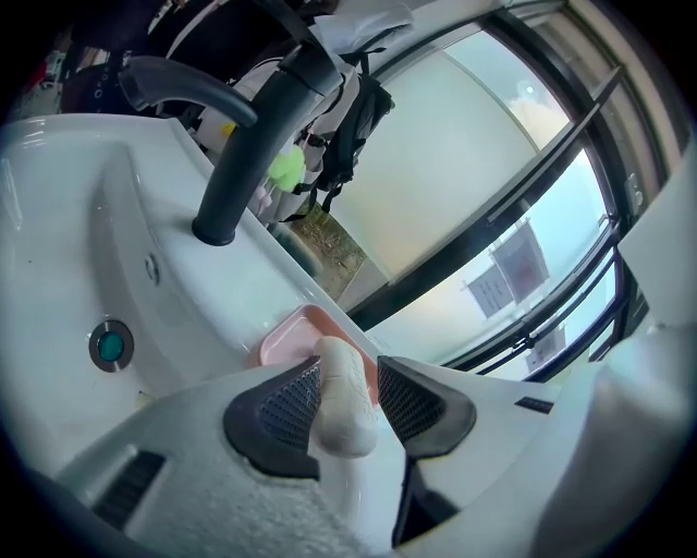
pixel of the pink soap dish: 285,341
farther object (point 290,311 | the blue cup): no blue cup in this image
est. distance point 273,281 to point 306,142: 349 mm
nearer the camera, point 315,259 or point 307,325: point 307,325
